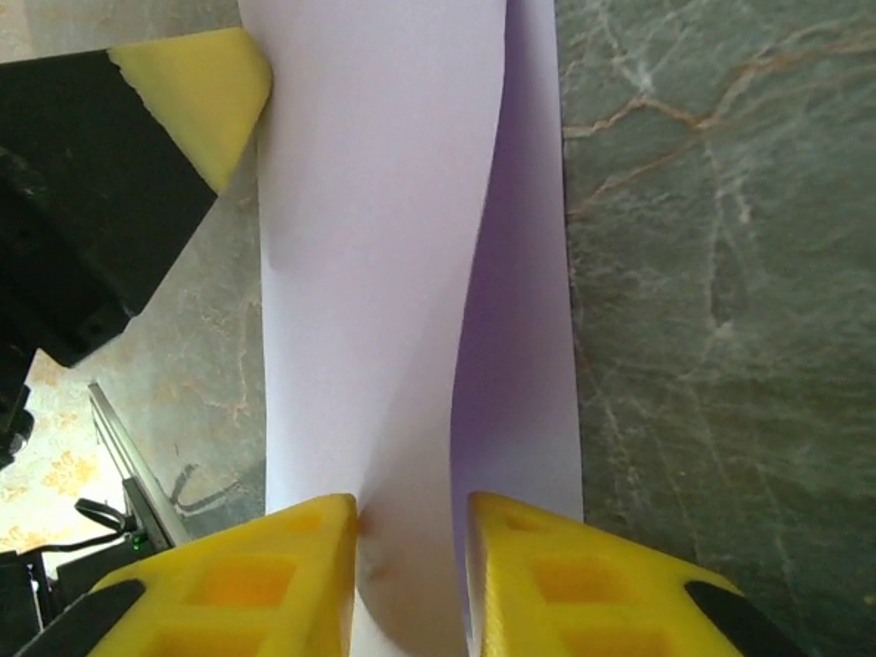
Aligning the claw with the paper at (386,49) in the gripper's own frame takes 0.5 cm to the left and 6.8 cm up.
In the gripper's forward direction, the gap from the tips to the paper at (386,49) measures 4.5 cm.
